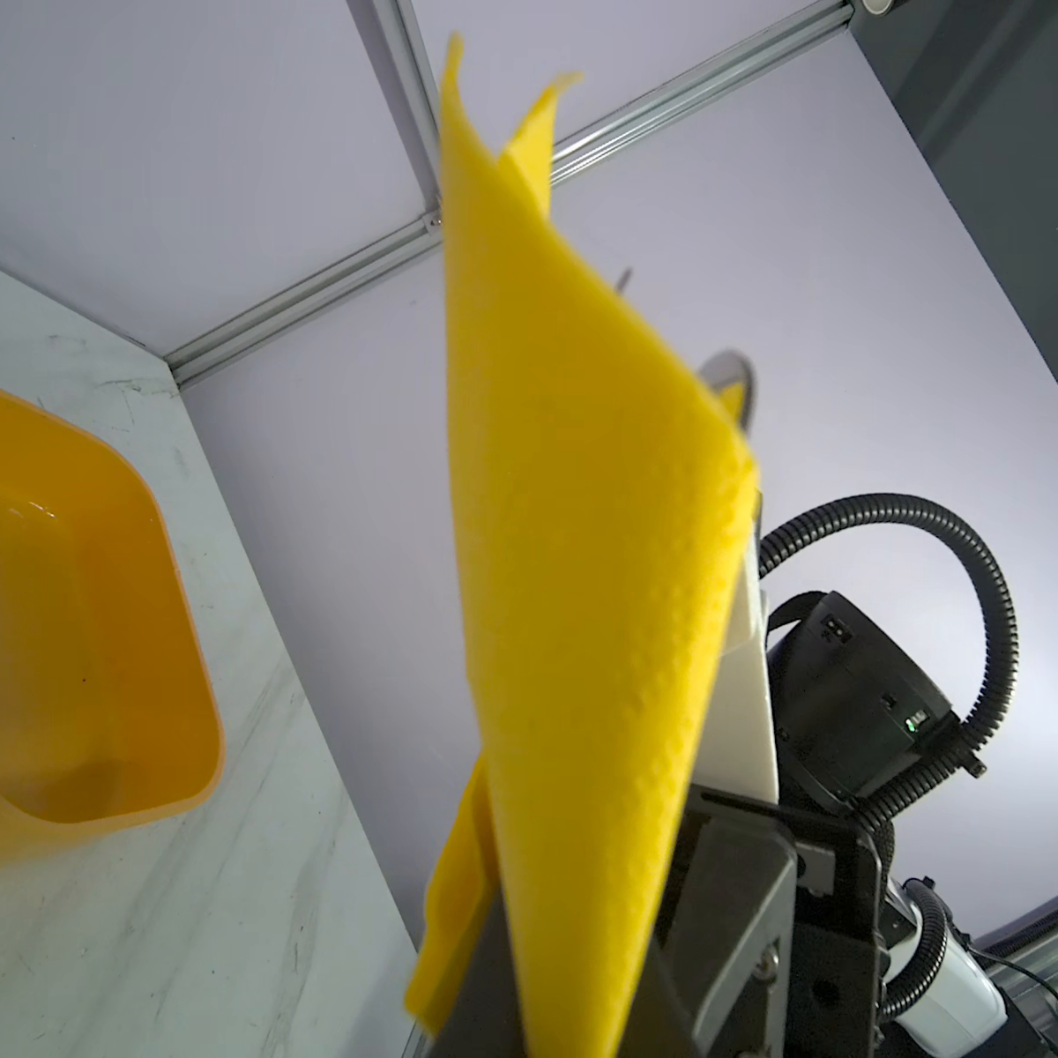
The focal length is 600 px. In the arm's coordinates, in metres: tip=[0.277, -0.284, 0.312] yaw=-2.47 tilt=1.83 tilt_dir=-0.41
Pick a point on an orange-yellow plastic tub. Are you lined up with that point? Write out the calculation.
Orange-yellow plastic tub: pixel (23, 677)
Where the gripper would land if it went straight down: left of the image
Offset right in the image ≈ -0.146 m, after correcting for the viewing angle (in raw pixels, the point is right of the landing spot)
Offset up in the image ≈ 0.262 m
Image right, in the arm's axes = (cos(yaw), sin(yaw)) = (cos(-2.47), sin(-2.47)) = (-0.783, -0.622)
Image up, in the arm's axes = (-sin(yaw), cos(yaw)) = (0.622, -0.783)
Move = offset right × image right + offset up × image up = -0.146 × (-0.783, -0.622) + 0.262 × (0.622, -0.783) = (0.277, -0.114) m
New position = tip + move = (0.277, -0.284) + (0.277, -0.114) = (0.554, -0.398) m
Distance to move = √(0.277² + (-0.114)²) = 0.300 m
Lined up (within 0.02 m)? 0.300 ≥ 0.02, so no
